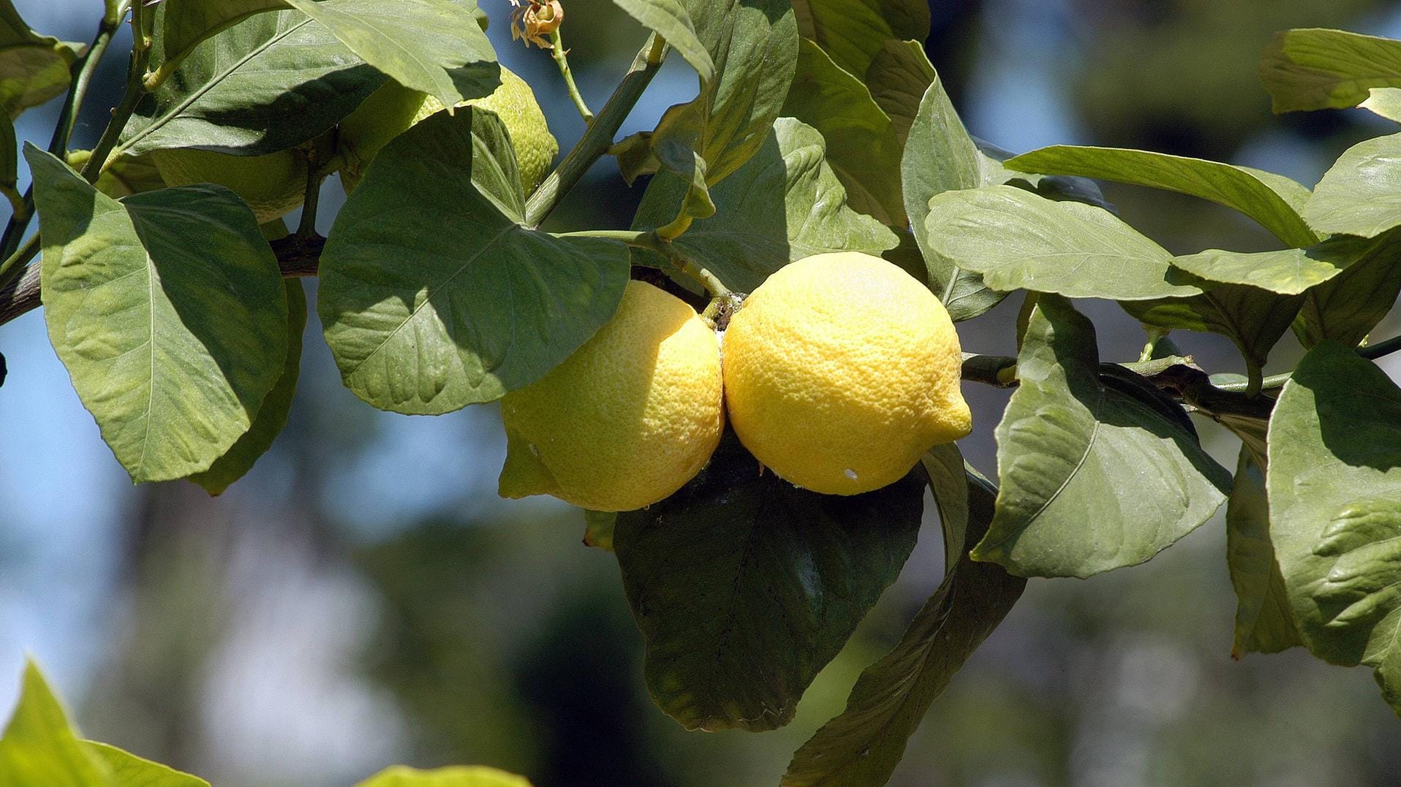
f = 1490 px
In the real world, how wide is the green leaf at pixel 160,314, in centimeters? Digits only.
6.6
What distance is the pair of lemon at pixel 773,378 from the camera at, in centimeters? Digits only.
43.6
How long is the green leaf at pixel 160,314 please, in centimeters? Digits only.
10.2
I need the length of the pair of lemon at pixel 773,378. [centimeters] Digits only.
13.5
